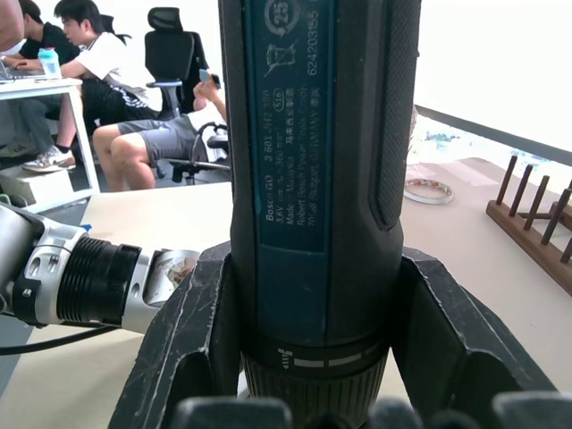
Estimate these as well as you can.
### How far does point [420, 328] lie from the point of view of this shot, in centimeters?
7.0cm.

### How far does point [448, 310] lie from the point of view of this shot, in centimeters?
6.3cm.

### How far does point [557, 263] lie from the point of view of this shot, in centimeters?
41.6cm.

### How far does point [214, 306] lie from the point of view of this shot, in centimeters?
6.4cm.

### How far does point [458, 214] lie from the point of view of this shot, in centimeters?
55.6cm.

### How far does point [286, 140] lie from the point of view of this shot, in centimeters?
6.2cm.

